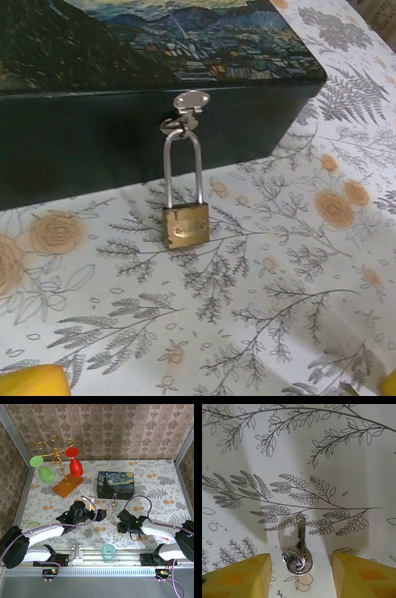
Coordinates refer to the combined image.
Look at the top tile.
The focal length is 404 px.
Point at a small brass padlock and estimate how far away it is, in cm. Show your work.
Pixel: (183, 224)
Endpoints: (186, 127), (186, 246)
Size in the image = 246 - 127 = 119 px
Real size ~ 7.3 cm
Distance from the camera = focal length * real size / size in the image = 404 * 7.3 / 119 = 24.8 cm
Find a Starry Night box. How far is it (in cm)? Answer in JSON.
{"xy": [115, 46], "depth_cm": 20.8}
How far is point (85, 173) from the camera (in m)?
0.234
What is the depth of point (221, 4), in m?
0.280
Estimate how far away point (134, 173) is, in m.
0.262
